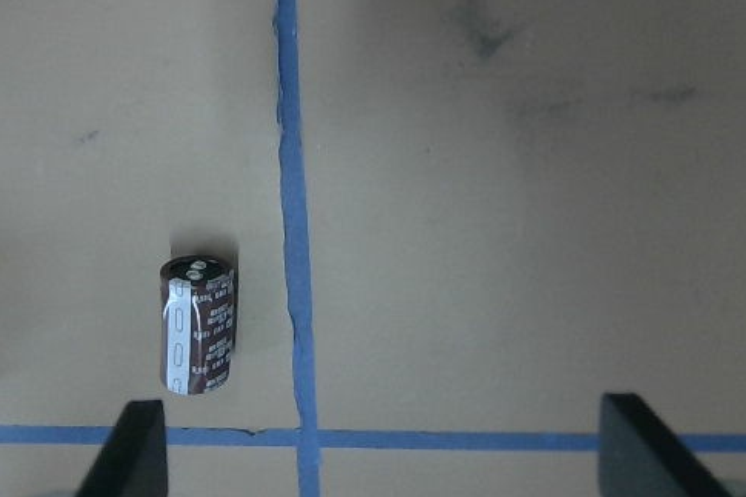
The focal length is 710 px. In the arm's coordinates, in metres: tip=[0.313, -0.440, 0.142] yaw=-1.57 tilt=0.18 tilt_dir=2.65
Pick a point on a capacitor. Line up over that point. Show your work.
Capacitor: pixel (199, 285)
Going straight down, the gripper lands at: (378, 206)
Offset right in the picture ≈ -0.071 m
Offset up in the picture ≈ -0.025 m
Picture right, in the arm's axes = (cos(yaw), sin(yaw)) = (cos(-1.57), sin(-1.57)) = (0.001, -1.000)
Picture up, in the arm's axes = (-sin(yaw), cos(yaw)) = (1.000, 0.001)
Move = offset right × picture right + offset up × picture up = -0.071 × (0.001, -1.000) + (-0.025) × (1.000, 0.001) = (-0.025, 0.071) m
Target = tip + move = (0.313, -0.440) + (-0.025, 0.071) = (0.288, -0.369) m
Length of the move = √((-0.025)² + 0.071²) = 0.075 m
Lined up to begin with (within 0.02 m)? 0.075 ≥ 0.02, so no
